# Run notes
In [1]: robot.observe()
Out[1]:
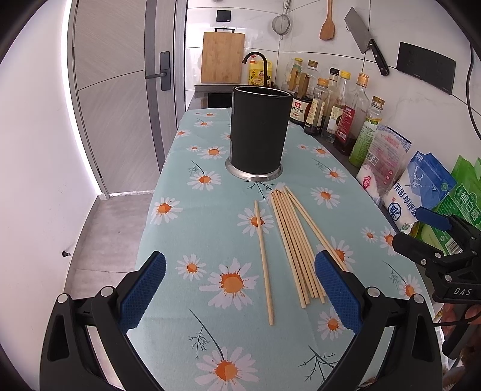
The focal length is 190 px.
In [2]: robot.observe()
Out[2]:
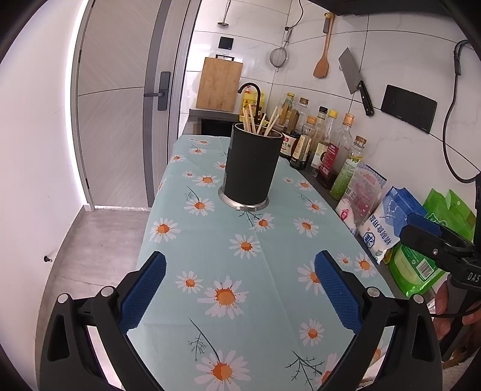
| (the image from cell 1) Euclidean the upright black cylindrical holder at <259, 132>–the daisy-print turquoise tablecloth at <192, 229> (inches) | 7.3 |
